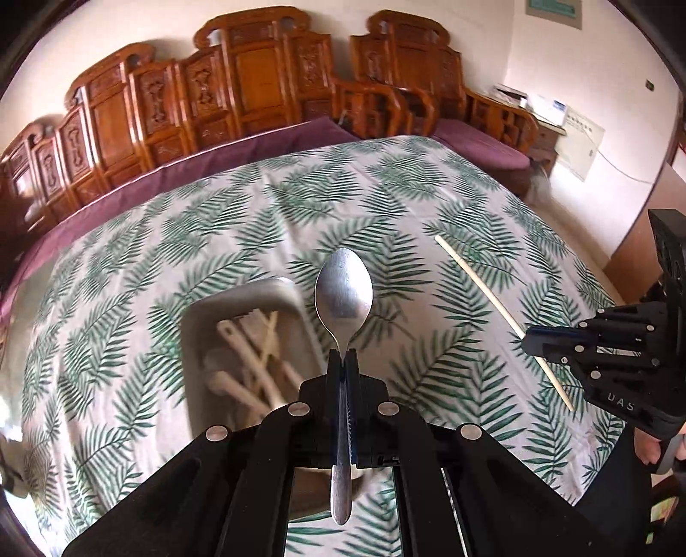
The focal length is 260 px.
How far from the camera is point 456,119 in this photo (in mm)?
1182

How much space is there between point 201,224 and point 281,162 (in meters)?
0.238

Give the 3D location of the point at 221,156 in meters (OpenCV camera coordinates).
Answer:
(-0.459, -0.510, 0.825)

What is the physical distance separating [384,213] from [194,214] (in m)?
0.338

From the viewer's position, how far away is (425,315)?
28.7cm

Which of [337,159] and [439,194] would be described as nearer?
[439,194]

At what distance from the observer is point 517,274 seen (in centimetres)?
32.8

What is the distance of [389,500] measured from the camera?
172mm

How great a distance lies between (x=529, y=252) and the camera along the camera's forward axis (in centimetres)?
35.9

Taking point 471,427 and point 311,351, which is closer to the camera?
point 471,427

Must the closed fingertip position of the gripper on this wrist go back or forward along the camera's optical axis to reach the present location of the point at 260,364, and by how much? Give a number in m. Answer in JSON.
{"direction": "forward", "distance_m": 0.110}

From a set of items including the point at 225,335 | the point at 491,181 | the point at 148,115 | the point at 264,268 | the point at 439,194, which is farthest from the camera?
the point at 148,115

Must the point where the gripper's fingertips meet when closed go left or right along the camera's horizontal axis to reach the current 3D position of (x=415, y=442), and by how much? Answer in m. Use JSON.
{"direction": "right", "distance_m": 0.021}

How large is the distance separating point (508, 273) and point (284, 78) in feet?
3.804

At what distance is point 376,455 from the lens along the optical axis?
66 mm

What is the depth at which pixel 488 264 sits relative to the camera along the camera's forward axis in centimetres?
33.9

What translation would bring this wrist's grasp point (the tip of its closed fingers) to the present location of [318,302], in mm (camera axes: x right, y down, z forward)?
(-12, -29, 8)

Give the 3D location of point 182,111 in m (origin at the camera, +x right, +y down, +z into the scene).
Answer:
(-0.685, -0.772, 0.772)

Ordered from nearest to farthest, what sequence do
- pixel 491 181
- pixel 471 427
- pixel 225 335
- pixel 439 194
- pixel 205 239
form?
pixel 471 427 → pixel 225 335 → pixel 205 239 → pixel 439 194 → pixel 491 181

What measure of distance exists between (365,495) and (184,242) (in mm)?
421

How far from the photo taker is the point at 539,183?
4.113 feet

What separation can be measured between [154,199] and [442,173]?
64.3 centimetres

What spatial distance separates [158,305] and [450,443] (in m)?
0.360

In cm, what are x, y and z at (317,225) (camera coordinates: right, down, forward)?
(-3.7, -9.8, 38.1)

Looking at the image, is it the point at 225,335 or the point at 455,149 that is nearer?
the point at 225,335

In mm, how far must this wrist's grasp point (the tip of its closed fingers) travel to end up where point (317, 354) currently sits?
119

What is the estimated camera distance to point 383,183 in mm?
462
